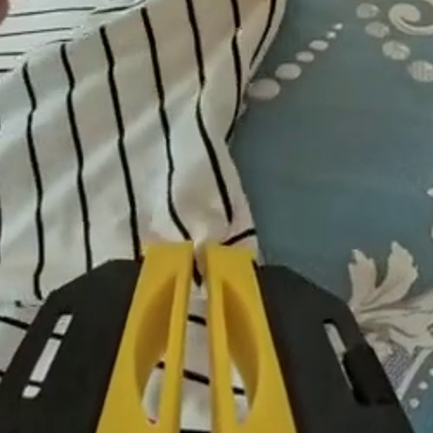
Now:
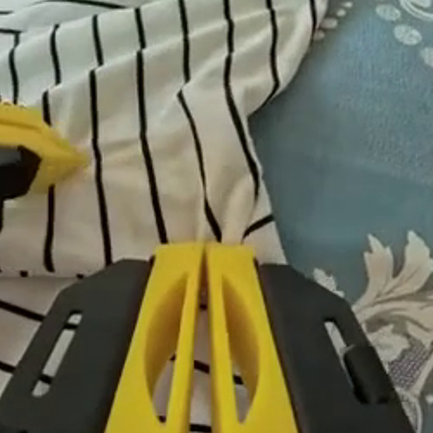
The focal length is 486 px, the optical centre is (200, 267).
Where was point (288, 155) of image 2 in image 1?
[271, 174]
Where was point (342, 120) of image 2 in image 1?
[328, 138]
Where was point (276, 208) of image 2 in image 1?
[258, 223]
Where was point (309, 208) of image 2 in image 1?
[292, 223]
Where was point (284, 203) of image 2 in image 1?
[267, 219]
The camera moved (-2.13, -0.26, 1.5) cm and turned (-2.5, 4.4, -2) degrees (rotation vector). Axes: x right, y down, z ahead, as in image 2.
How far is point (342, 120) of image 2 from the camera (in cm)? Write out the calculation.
Match in image 1: (328, 138)
Lens distortion: too large to triangulate
Estimated depth ≈ 24.7 cm
